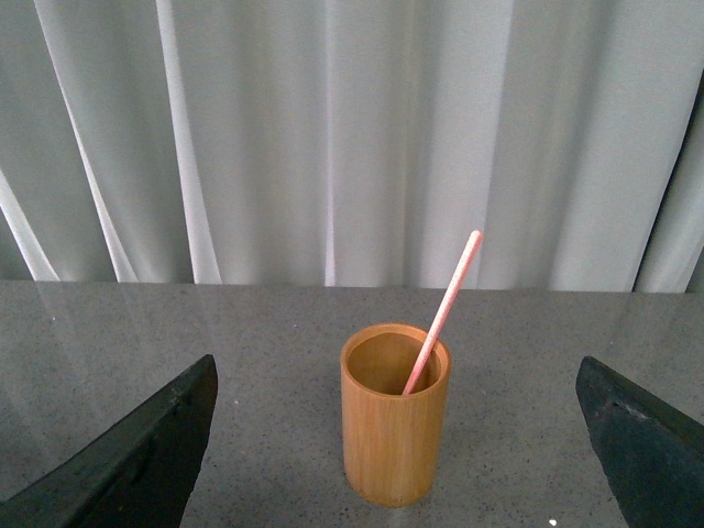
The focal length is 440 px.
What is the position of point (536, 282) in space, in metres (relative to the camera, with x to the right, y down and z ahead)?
(0.281, 0.019, 0.665)

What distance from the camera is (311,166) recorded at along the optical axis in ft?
1.961

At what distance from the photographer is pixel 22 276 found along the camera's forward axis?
0.703 meters

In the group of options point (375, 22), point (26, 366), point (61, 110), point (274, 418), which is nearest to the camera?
point (274, 418)

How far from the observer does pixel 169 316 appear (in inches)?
23.64

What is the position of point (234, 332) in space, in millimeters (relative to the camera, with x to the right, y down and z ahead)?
(-152, 82, 567)

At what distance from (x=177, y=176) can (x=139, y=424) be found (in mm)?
605

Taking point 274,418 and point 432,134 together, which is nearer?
point 274,418

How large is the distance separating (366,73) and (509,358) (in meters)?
0.373

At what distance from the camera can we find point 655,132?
1.718 ft

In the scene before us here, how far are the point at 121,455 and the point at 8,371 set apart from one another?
586 mm

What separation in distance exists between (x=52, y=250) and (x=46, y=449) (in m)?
0.351

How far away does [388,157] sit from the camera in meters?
0.566

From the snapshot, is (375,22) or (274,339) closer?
(375,22)

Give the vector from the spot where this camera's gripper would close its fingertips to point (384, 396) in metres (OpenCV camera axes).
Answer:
(0.014, 0.064, 0.197)

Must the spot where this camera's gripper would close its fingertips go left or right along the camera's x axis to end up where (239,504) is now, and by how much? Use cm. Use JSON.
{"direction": "left", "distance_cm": 10.3}

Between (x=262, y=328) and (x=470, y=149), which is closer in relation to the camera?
(x=470, y=149)

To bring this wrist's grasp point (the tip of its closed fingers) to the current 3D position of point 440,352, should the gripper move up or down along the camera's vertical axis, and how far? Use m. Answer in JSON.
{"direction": "down", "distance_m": 0.041}

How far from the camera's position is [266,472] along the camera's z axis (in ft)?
1.282

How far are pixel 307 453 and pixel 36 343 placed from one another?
39.8 cm

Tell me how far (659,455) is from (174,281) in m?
0.700

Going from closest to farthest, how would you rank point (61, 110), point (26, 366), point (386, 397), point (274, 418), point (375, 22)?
point (386, 397) < point (274, 418) < point (375, 22) < point (26, 366) < point (61, 110)

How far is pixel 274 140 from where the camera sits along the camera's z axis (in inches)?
22.89

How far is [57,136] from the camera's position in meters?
0.590

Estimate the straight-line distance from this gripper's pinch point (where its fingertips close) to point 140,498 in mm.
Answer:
54

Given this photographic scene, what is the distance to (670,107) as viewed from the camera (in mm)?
507

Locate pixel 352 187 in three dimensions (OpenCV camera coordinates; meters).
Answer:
(0.001, -0.108, 0.578)
